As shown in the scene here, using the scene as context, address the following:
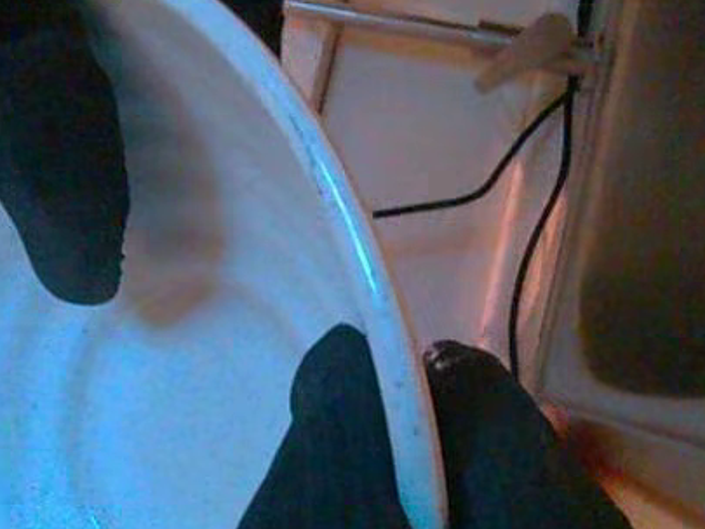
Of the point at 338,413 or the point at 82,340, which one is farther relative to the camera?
the point at 82,340

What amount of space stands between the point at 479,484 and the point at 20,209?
0.284 ft

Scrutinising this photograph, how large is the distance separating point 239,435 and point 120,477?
0.126ft

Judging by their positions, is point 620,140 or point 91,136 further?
point 620,140

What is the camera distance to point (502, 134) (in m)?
0.55

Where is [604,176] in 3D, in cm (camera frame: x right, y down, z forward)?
(16.3, -5.5, 45.9)

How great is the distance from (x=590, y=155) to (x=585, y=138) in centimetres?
1.6

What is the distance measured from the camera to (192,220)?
4.96 inches

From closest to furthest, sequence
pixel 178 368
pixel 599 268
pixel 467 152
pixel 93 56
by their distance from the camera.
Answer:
1. pixel 93 56
2. pixel 178 368
3. pixel 599 268
4. pixel 467 152

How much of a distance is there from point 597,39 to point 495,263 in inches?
6.88

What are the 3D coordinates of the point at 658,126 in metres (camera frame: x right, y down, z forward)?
(0.194, -0.087, 0.452)

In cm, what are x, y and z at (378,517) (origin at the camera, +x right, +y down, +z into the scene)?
(0.2, 2.3, 6.1)

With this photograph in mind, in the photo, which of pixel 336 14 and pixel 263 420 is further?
pixel 336 14

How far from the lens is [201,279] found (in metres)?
0.13

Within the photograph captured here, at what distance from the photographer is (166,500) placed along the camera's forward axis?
142 millimetres

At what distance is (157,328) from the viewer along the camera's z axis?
0.14 m

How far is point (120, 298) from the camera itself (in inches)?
5.75

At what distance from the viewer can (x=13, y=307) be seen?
15.6cm

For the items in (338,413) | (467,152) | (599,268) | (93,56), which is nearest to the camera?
(338,413)

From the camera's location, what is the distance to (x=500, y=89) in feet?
1.81

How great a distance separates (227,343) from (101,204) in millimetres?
34

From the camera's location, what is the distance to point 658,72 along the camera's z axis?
0.46m

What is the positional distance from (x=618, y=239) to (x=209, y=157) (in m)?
0.38
